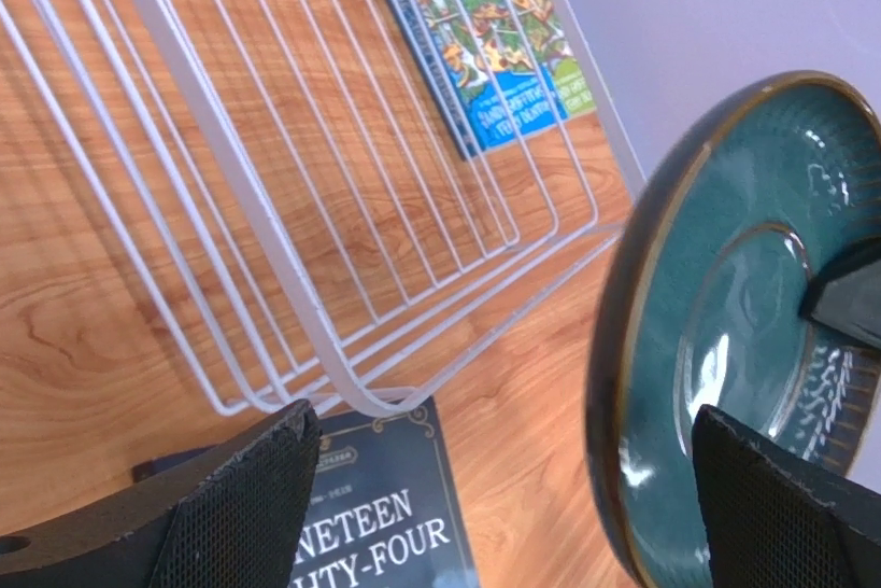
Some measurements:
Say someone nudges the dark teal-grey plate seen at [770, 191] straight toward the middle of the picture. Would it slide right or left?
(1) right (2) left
2
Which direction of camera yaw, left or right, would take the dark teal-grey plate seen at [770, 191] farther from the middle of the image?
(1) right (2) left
2
